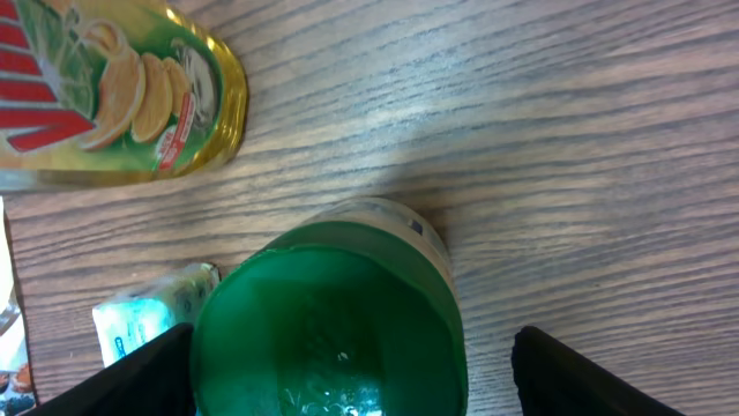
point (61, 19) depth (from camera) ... 7.9 centimeters
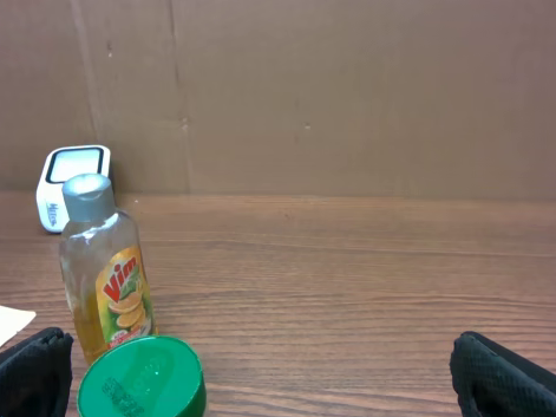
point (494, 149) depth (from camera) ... 58.4 centimeters
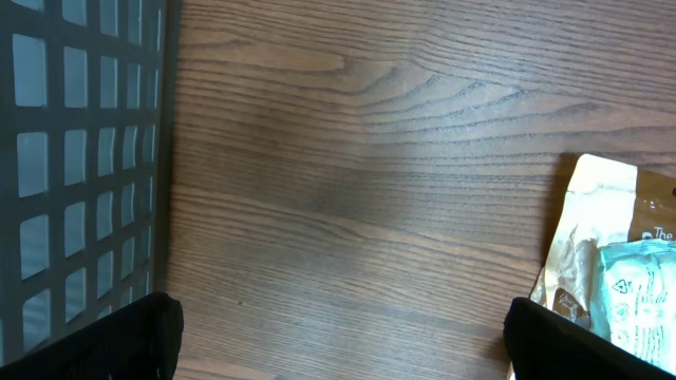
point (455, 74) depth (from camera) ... 25.3 centimeters
